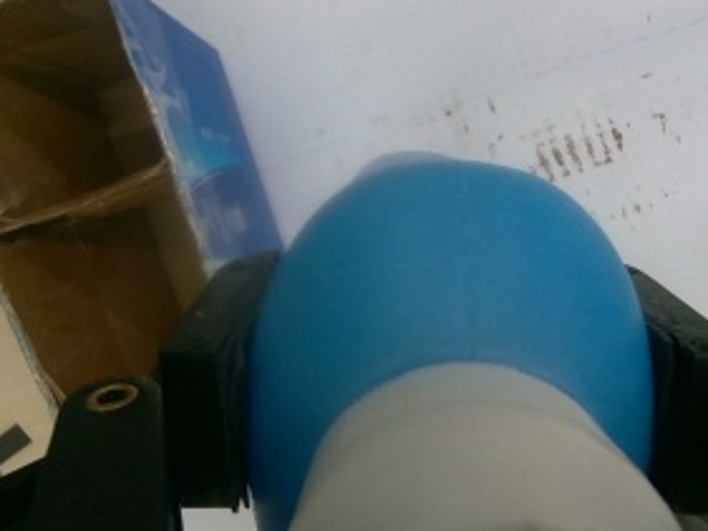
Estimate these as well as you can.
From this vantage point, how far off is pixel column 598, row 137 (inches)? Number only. 15.5
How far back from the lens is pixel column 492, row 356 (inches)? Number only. 2.7
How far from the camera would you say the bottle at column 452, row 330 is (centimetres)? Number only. 7.0
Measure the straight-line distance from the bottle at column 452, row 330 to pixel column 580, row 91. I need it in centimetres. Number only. 37.9
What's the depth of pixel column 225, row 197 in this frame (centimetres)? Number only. 30.5
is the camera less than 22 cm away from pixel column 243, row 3 no
